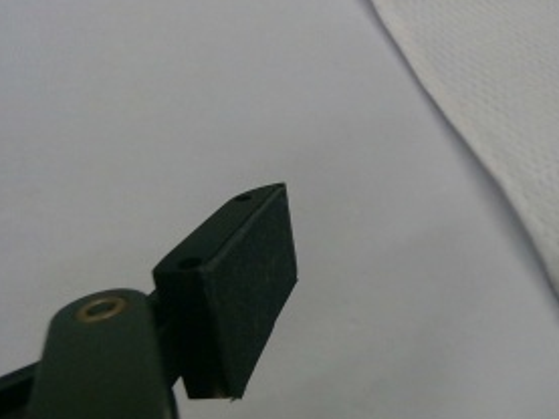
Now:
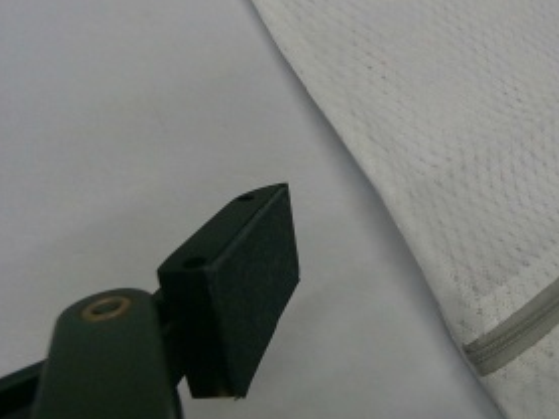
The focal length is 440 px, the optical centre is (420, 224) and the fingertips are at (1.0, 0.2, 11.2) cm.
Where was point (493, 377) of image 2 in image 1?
out of view
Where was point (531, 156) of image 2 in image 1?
out of view
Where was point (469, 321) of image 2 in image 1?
out of view
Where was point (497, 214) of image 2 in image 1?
out of view
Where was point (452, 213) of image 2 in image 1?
[553, 203]
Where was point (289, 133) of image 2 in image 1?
[431, 142]
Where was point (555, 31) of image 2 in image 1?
out of view
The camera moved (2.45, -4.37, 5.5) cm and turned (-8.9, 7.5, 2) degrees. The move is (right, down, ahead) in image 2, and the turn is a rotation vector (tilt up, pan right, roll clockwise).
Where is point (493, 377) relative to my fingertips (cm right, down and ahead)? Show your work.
In image 1: out of view, so can't triangulate
Depth by eye ≈ 15.3 cm
Right of the camera = (x − centre x) × depth ÷ focal length = (493 − 420) × 15.3 ÷ 440 = 2.5 cm
Down from the camera = (y − centre y) × depth ÷ focal length = (377 − 224) × 15.3 ÷ 440 = 5.3 cm
Offset = (right, down, depth) − fingertips = (2.5, 5.3, 15.3) − (1.0, 0.2, 11.2) = (1.5, 5.1, 4.1) cm
Would the fingertips close on that exact spot? no
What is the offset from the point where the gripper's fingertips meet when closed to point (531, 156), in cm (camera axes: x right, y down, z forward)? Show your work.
In image 1: out of view, so can't triangulate
Depth by eye ≈ 19.7 cm
Right of the camera = (x − centre x) × depth ÷ focal length = (531 − 420) × 19.7 ÷ 440 = 5.0 cm
Down from the camera = (y − centre y) × depth ÷ focal length = (156 − 224) × 19.7 ÷ 440 = -3.0 cm
Offset = (right, down, depth) − fingertips = (5.0, -3.0, 19.7) − (1.0, 0.2, 11.2) = (4.0, -3.2, 8.5) cm
Would the fingertips close on that exact spot? no
